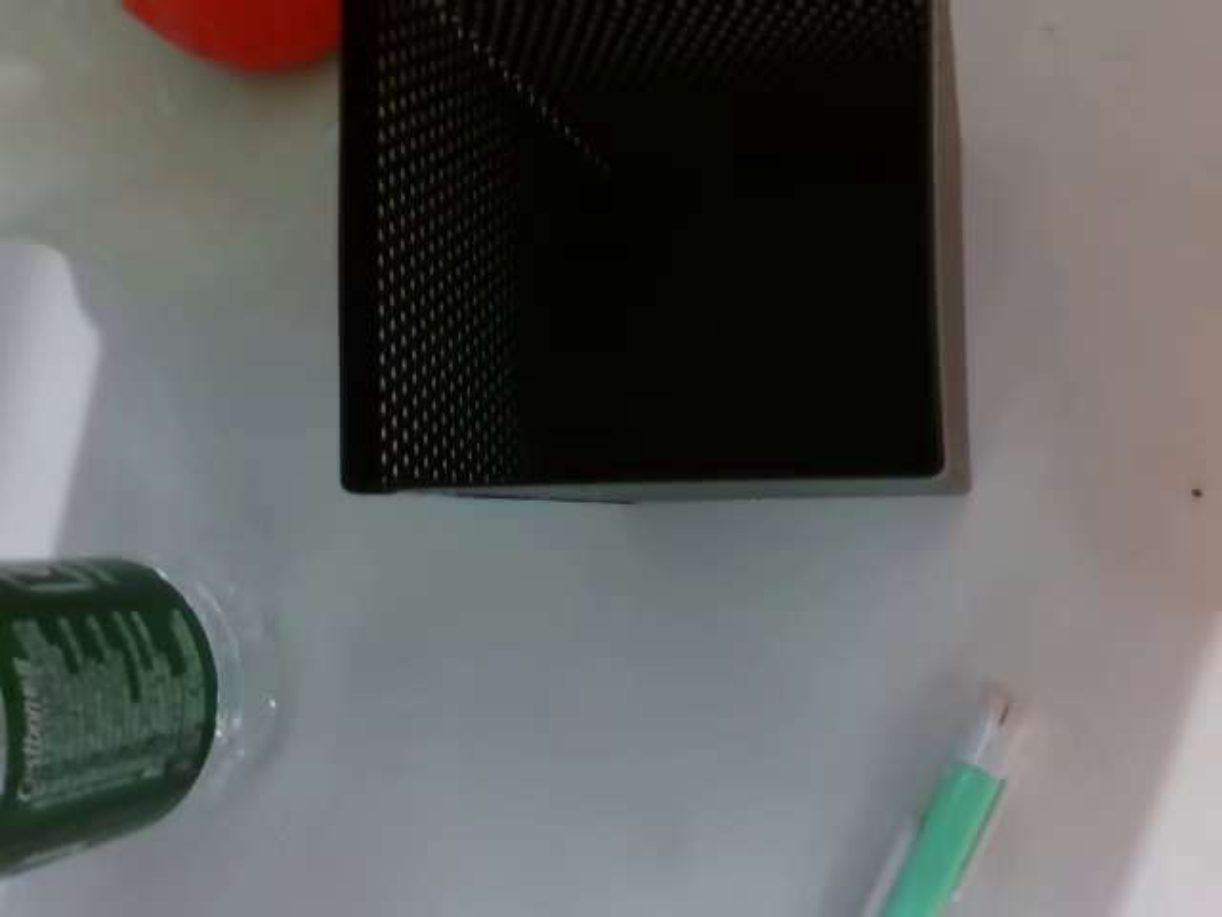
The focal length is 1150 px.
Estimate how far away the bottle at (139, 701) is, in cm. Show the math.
Physical size ≈ 5.3 cm
Edges: (139, 562), (139, 828)
Size in the image = 828 − 562 = 266 px
Distance from the camera = focal length × physical size ÷ size in the image = 1150 × 5.3 ÷ 266 = 22.9 cm
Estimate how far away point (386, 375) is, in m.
0.151
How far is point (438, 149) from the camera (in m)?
0.169
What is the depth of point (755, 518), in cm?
23.6
